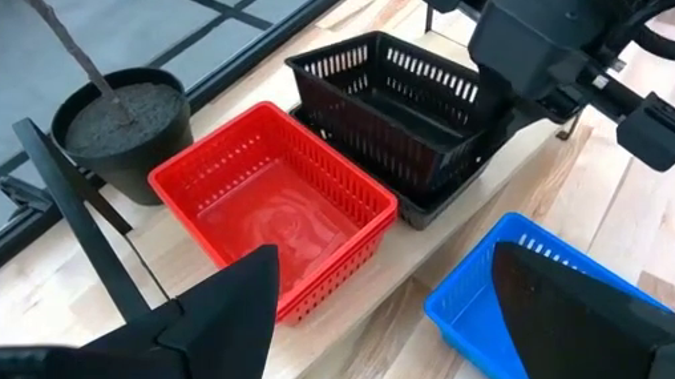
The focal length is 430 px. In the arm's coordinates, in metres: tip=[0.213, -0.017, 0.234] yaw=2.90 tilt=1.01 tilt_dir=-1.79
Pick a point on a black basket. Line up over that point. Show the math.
Black basket: at (401, 107)
Spot straight below the gripper: below the picture
Gap right in the picture ~ 0.035 m
Gap up in the picture ~ 0.262 m
Picture right, in the arm's axes = (cos(yaw), sin(yaw)) = (cos(2.90), sin(2.90)) = (-0.971, 0.239)
Picture up, in the arm's axes = (-sin(yaw), cos(yaw)) = (-0.239, -0.971)
Move = gap right * picture right + gap up * picture up = 0.035 * (-0.971, 0.239) + 0.262 * (-0.239, -0.971) = (-0.097, -0.246) m
Goal = tip + move = (0.213, -0.017) + (-0.097, -0.246) = (0.116, -0.263) m
Length of the move = sqrt((-0.097)**2 + (-0.246)**2) = 0.264 m
Lined up before the move (within 0.02 m)? 0.264 >= 0.02, so no
